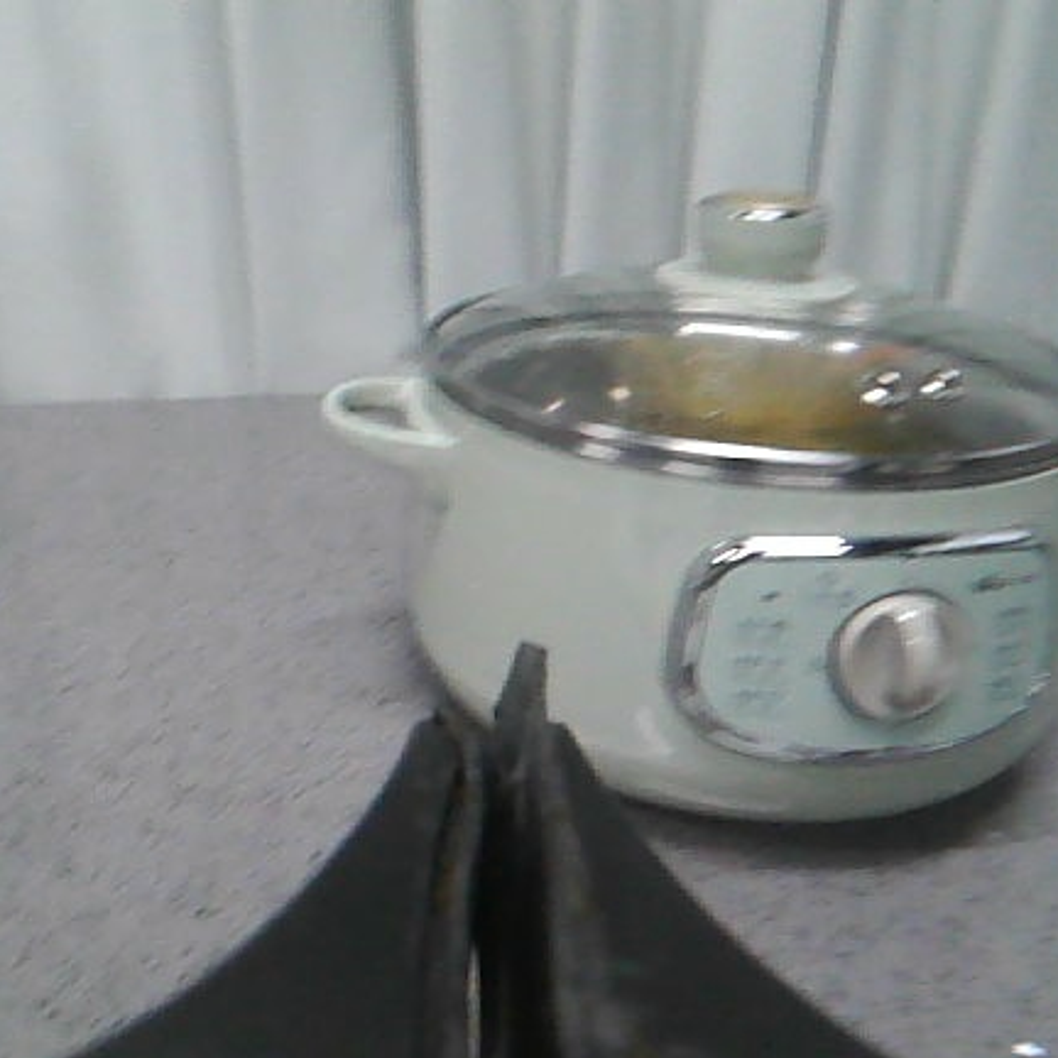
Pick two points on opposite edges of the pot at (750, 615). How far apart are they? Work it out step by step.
Actual size ≈ 24.2 cm
Opposite edges: (421, 338), (1053, 677)
Size in pixels = √((1053 - 421)² + (677 - 338)²) = 717 px
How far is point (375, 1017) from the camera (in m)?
0.067
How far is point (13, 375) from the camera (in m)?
0.779
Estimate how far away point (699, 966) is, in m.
0.076
